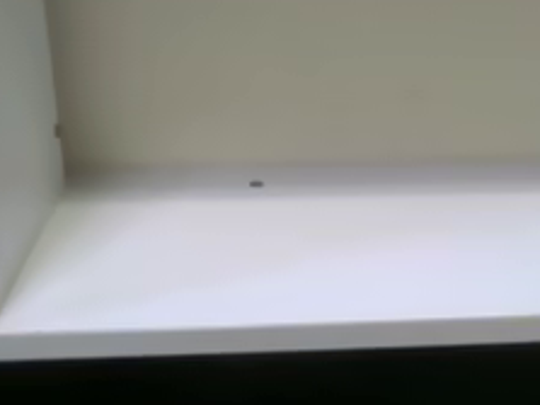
Query: How far back from the lens is the point at (388, 8), in centimetres? Round it. Digits only.
Result: 46
Query: If I'm looking through this camera, how far away is the point at (202, 144), in centimetres? Round it. Digits only.
Result: 49
Query: Tell me the distance from the camera to the point at (504, 20). In centimetres, please. Round it. Digits only.
Result: 46
